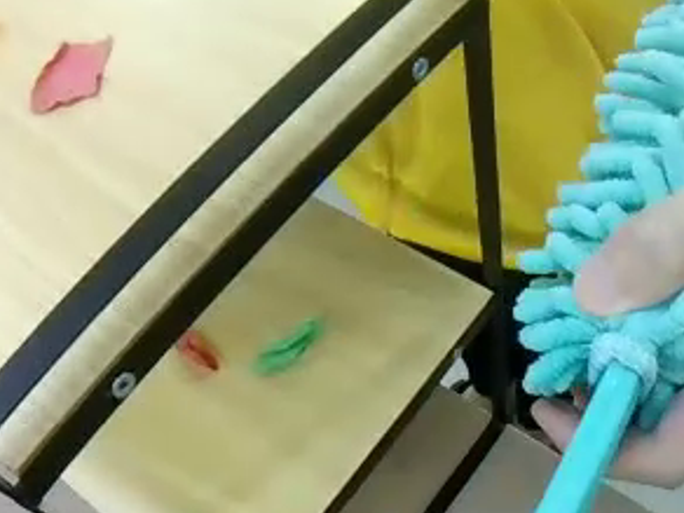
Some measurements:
Q1. Let me know the depth of the spot at column 209, row 432. Give it in inches. Roughly is fine. Say it as you would aloud.
A1. sixteen inches

Q2. Please report the distance between the lens and the spot at column 500, row 483. Give it in inches. Roughly is fine. Say it as you would aloud.
A2. twenty inches

Q3. quick q: the spot at column 326, row 460 under 7 inches from the cam? Return a boolean.
A3. false

Q4. How far off is the spot at column 436, row 284 from whoever took this picture, in inches? Roughly is fine. Say it as you would aloud.
A4. sixteen inches

Q5. What distance is the spot at column 106, row 462 from the camera at, in inches? Roughly is fine. Say it as you would aloud.
A5. sixteen inches

Q6. More than 9.1 inches between the camera and the spot at column 242, row 425? Return a boolean.
A6. true

Q7. Depth estimate for the spot at column 249, row 507, please. Give it in inches. Roughly is fine. Say it as you would aloud.
A7. fifteen inches

